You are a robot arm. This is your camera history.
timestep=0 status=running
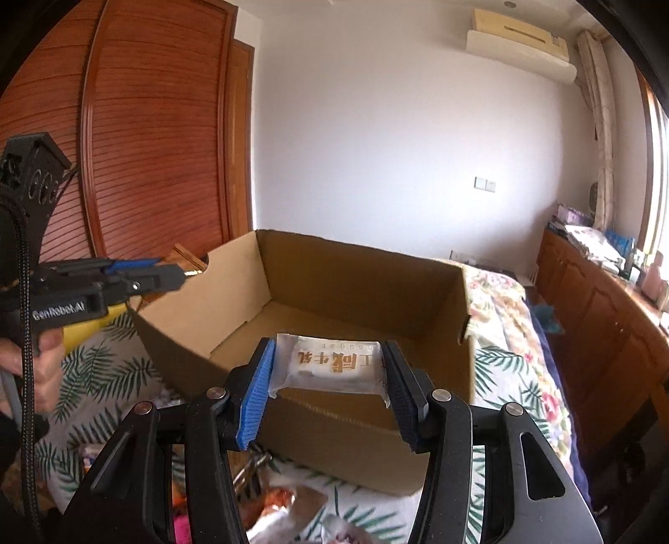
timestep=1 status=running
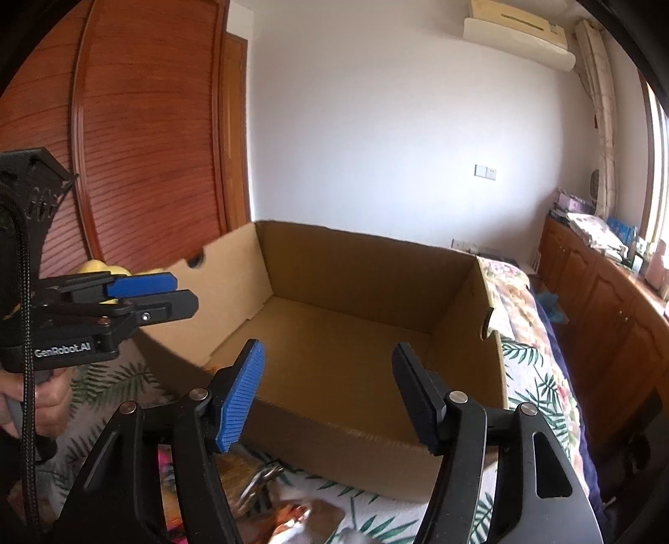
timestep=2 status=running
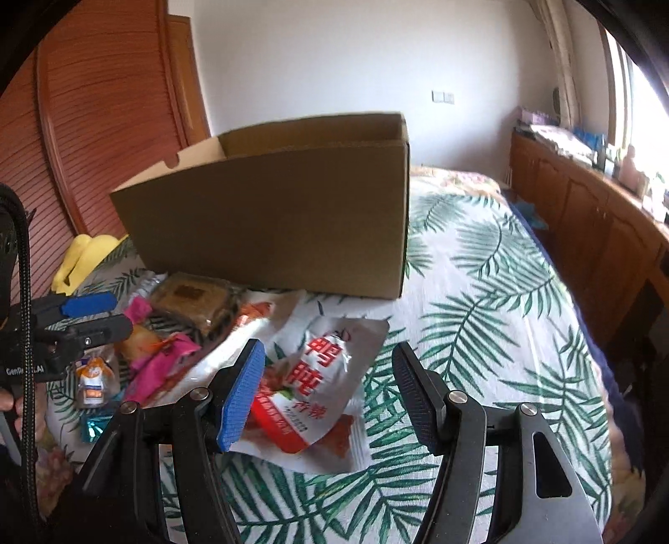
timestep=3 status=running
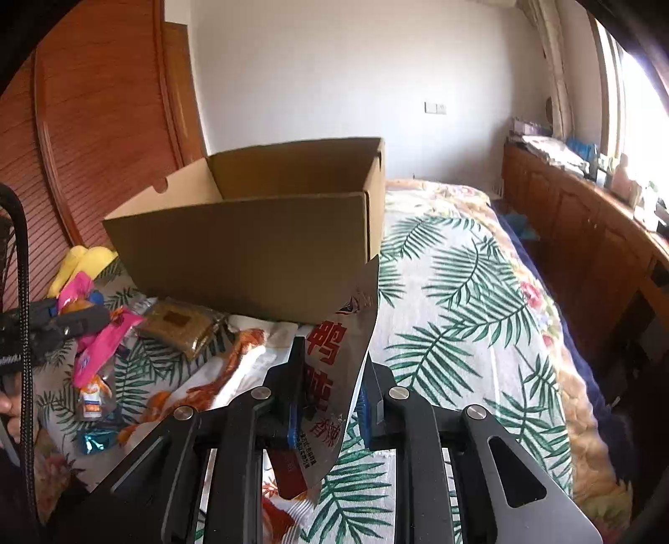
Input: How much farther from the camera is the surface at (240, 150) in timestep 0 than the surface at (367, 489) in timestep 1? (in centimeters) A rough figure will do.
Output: 172 cm.
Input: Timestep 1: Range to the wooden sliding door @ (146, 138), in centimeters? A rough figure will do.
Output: Around 67 cm.
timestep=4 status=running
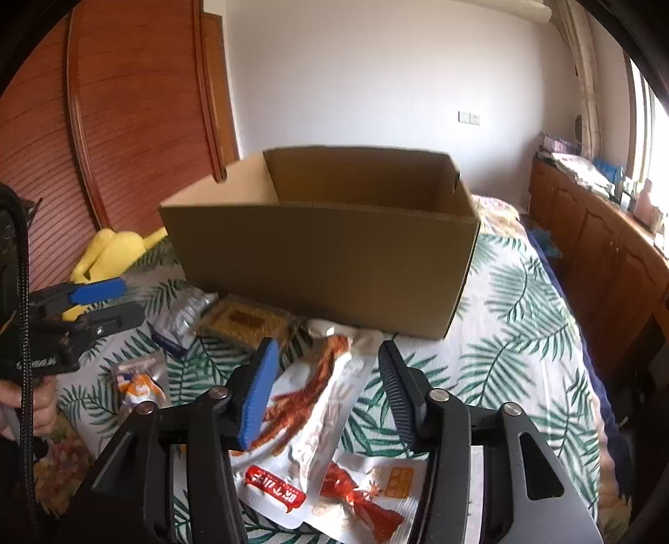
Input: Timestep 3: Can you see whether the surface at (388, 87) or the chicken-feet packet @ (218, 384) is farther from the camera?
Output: The surface at (388, 87).
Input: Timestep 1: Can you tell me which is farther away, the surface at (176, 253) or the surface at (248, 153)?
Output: The surface at (248, 153).
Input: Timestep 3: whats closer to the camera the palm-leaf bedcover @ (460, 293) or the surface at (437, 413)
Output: The surface at (437, 413).
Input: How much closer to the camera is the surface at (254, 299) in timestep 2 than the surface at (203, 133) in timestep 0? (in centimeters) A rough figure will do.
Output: 74 cm.
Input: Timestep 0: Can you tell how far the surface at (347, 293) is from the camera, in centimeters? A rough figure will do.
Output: Around 36 cm.
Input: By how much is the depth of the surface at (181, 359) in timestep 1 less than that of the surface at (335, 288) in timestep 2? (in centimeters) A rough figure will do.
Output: 8 cm.
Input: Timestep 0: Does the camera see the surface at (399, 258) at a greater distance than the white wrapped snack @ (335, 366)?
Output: Yes.
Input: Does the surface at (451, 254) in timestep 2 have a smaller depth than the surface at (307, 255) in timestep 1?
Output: Yes.
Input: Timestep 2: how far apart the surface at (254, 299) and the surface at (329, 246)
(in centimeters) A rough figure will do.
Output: Around 7 cm.
